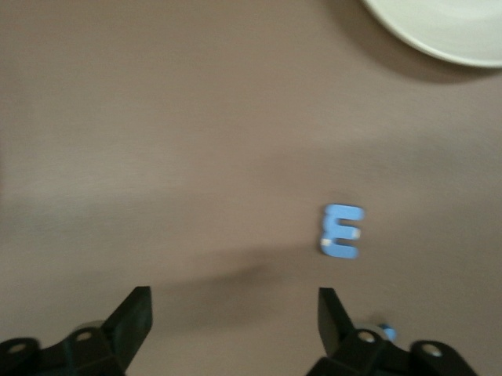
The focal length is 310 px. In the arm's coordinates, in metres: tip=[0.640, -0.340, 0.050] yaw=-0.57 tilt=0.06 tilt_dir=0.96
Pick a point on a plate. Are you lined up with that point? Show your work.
Plate: pixel (459, 31)
Spot straight below the gripper: (239, 275)
Error right in the picture ≈ 0.151 m
Error up in the picture ≈ 0.166 m
Picture right, in the arm's axes = (cos(yaw), sin(yaw)) = (cos(-0.57), sin(-0.57)) = (0.842, -0.540)
Picture up, in the arm's axes = (-sin(yaw), cos(yaw)) = (0.540, 0.842)
Move = error right * picture right + error up * picture up = 0.151 * (0.842, -0.540) + 0.166 * (0.540, 0.842) = (0.217, 0.058) m
Goal = tip + move = (0.640, -0.340) + (0.217, 0.058) = (0.857, -0.282) m
Distance to move = sqrt(0.217^2 + 0.058^2) = 0.225 m
Lined up (within 0.02 m)? 0.225 >= 0.02, so no
